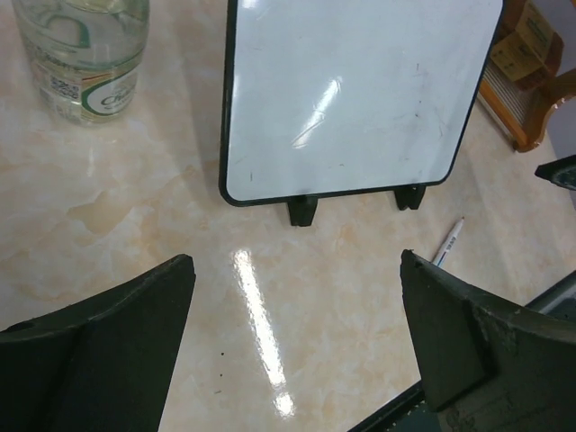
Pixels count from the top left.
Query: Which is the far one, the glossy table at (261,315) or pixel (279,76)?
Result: the glossy table at (261,315)
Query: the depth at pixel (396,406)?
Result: 35.8 cm
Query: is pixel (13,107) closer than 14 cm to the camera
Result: no
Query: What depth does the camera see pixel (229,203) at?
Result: 28.9 cm
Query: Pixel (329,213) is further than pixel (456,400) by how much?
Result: 28.2 cm
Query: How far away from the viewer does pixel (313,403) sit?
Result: 31.3 cm
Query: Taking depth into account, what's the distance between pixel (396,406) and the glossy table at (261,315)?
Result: 18.0 cm
